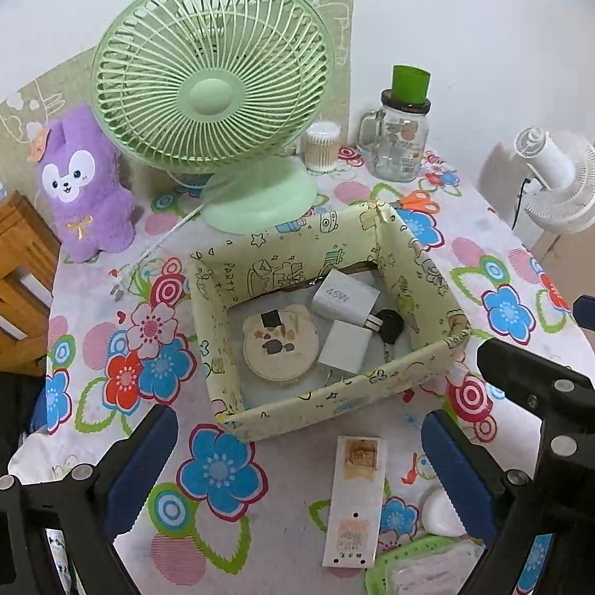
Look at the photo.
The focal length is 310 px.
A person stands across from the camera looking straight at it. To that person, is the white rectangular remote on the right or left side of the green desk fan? left
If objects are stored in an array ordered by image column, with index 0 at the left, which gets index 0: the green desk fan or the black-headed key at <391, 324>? the green desk fan
